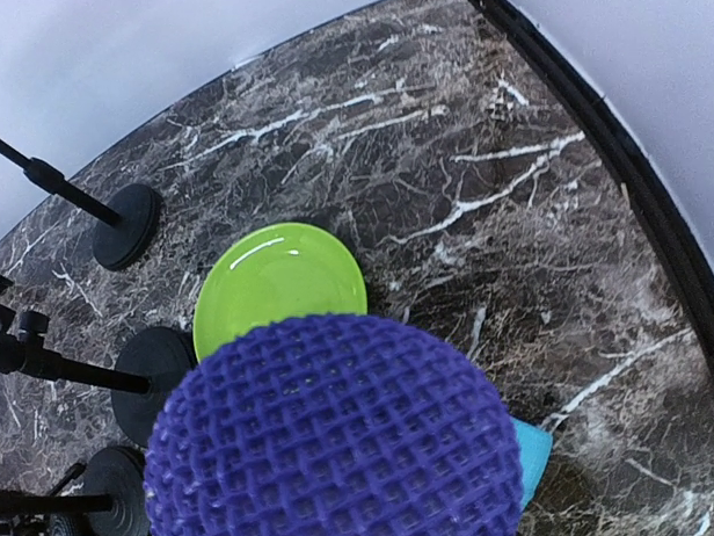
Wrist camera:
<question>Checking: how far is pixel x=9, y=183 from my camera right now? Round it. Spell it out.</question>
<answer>Fifty centimetres.</answer>
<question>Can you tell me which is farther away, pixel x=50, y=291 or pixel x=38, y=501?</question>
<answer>Pixel x=50, y=291.</answer>
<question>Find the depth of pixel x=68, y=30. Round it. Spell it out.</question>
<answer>Thirty-four centimetres.</answer>
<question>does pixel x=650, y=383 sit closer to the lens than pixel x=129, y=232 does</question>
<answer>Yes.</answer>
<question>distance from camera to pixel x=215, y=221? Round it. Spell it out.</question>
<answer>Thirty-seven centimetres.</answer>
